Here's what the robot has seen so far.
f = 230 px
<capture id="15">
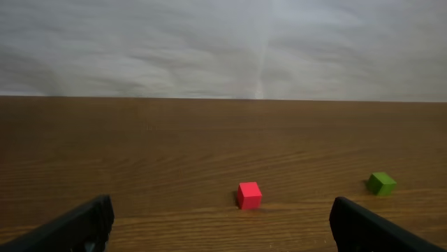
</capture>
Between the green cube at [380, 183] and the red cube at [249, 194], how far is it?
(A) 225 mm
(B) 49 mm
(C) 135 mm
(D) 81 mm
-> A
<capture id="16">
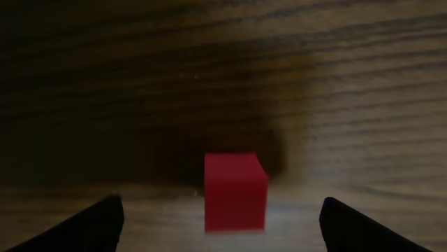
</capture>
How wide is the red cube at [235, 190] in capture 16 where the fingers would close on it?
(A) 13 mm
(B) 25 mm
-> B
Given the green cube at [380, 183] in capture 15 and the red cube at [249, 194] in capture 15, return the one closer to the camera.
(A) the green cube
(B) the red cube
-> B
